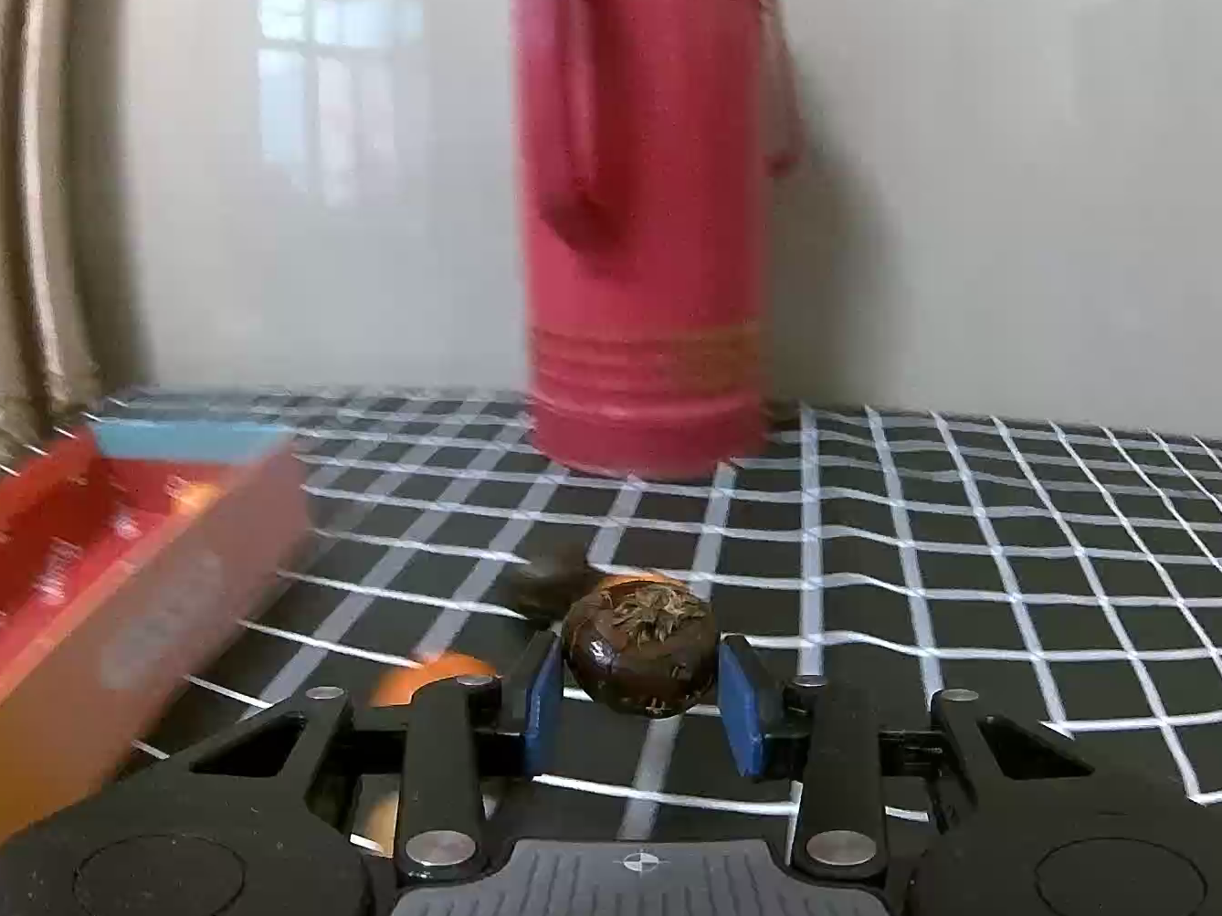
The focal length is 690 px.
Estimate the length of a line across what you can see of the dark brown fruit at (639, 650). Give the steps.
Physical size ≈ 2.7 cm
Edge pixels: (639, 577), (639, 713)
Size in pixels = 713 − 577 = 136 px
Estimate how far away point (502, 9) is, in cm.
40.8
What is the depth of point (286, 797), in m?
0.060
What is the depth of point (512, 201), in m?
0.471
